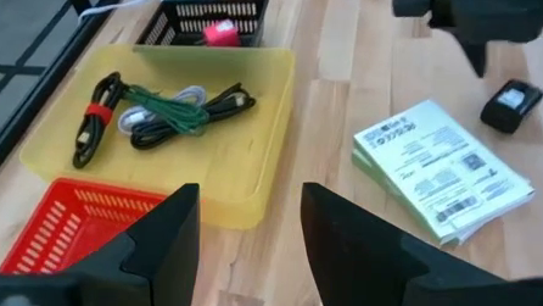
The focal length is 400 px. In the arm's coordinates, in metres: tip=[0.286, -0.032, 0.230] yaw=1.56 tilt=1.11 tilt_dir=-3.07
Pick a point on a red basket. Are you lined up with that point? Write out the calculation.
Red basket: at (87, 210)
Going straight down, the gripper lands: below the image
Offset right in the image ≈ -0.185 m
Offset up in the image ≈ 0.154 m
Image right, in the arm's axes = (cos(yaw), sin(yaw)) = (cos(1.56), sin(1.56)) = (0.011, 1.000)
Image up, in the arm's axes = (-sin(yaw), cos(yaw)) = (-1.000, 0.011)
Move = offset right × image right + offset up × image up = -0.185 × (0.011, 1.000) + 0.154 × (-1.000, 0.011) = (-0.156, -0.183) m
Target = tip + move = (0.286, -0.032) + (-0.156, -0.183) = (0.130, -0.215) m
Length of the move = √((-0.156)² + (-0.183)²) = 0.240 m
Lined up (within 0.02 m)? 0.240 ≥ 0.02, so no
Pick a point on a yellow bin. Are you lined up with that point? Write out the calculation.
Yellow bin: at (224, 160)
Going straight down, the gripper lands: below the image
Offset right in the image ≈ -0.043 m
Offset up in the image ≈ 0.206 m
Image right, in the arm's axes = (cos(yaw), sin(yaw)) = (cos(1.56), sin(1.56)) = (0.011, 1.000)
Image up, in the arm's axes = (-sin(yaw), cos(yaw)) = (-1.000, 0.011)
Move = offset right × image right + offset up × image up = -0.043 × (0.011, 1.000) + 0.206 × (-1.000, 0.011) = (-0.206, -0.041) m
Target = tip + move = (0.286, -0.032) + (-0.206, -0.041) = (0.080, -0.073) m
Length of the move = √((-0.206)² + (-0.041)²) = 0.210 m
Lined up (within 0.02 m)? 0.210 ≥ 0.02, so no
